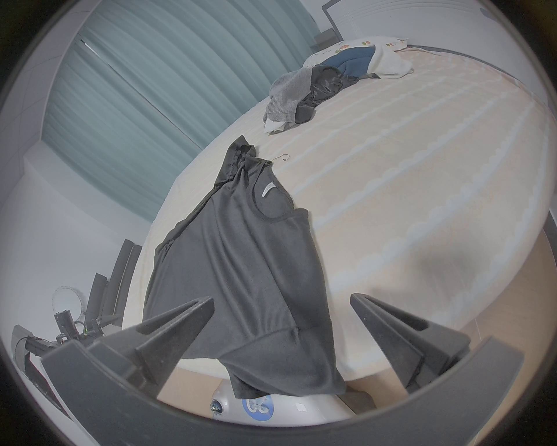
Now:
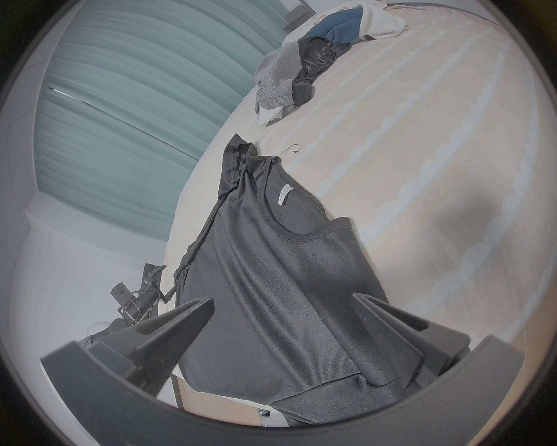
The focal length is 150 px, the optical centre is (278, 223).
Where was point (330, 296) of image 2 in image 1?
[282, 261]
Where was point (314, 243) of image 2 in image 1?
[280, 225]
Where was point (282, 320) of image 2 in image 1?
[245, 280]
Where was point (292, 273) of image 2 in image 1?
[259, 244]
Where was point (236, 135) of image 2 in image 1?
[242, 136]
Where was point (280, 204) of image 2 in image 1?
[263, 196]
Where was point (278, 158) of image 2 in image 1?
[271, 163]
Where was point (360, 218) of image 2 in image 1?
[316, 212]
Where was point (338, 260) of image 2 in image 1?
[293, 237]
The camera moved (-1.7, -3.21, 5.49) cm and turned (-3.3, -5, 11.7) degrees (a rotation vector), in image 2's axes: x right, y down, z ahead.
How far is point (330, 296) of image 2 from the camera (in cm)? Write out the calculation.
Same point in image 1: (282, 261)
Lens distortion: too large to triangulate
Depth ≈ 11.8 cm
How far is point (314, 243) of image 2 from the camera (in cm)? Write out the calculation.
Same point in image 1: (280, 225)
Lens distortion: small
Corrected for the turn = (280, 225) rotated by (3.3, 5, -11.7) degrees = (293, 215)
Shift in y = 215 - 243 = -28 px
Pixels from centre = 215 - 223 = -8 px
Depth = (focal length · move down - pixels from centre · move ahead) / shift = (150 · (-3.21) - (-8) · 5.49) / (-28) = (-481.5 - (-43.92)) / (-28) = -437.58 / (-28) = 15.6 cm
